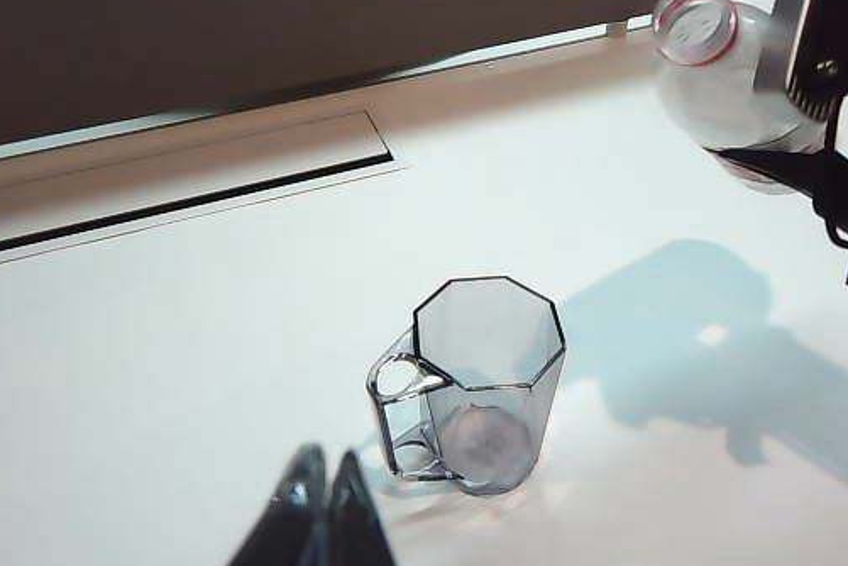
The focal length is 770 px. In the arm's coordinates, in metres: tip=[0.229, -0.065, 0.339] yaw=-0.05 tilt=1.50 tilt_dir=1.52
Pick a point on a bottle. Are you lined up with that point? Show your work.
Bottle: pixel (708, 34)
Going straight down, the gripper lands: below the picture
Error right in the picture ~ 0.128 m
Error up in the picture ~ 0.237 m
Picture right, in the arm's axes = (cos(yaw), sin(yaw)) = (cos(-0.05), sin(-0.05)) = (0.999, -0.050)
Picture up, in the arm's axes = (-sin(yaw), cos(yaw)) = (0.050, 0.999)
Move = error right * picture right + error up * picture up = 0.128 * (0.999, -0.050) + 0.237 * (0.050, 0.999) = (0.140, 0.230) m
Target = tip + move = (0.229, -0.065) + (0.140, 0.230) = (0.369, 0.165) m
Distance to move = sqrt(0.140**2 + 0.230**2) = 0.269 m
Lined up (within 0.02 m)? 0.269 >= 0.02, so no
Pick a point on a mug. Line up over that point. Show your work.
Mug: pixel (483, 348)
Going straight down, the gripper lands: below the picture
Error right in the picture ~ 0.036 m
Error up in the picture ~ 0.264 m
Picture right, in the arm's axes = (cos(yaw), sin(yaw)) = (cos(-0.05), sin(-0.05)) = (0.999, -0.050)
Picture up, in the arm's axes = (-sin(yaw), cos(yaw)) = (0.050, 0.999)
Move = error right * picture right + error up * picture up = 0.036 * (0.999, -0.050) + 0.264 * (0.050, 0.999) = (0.049, 0.262) m
Target = tip + move = (0.229, -0.065) + (0.049, 0.262) = (0.278, 0.197) m
Distance to move = sqrt(0.049**2 + 0.262**2) = 0.267 m
Lined up already (within 0.02 m)? 0.267 >= 0.02, so no
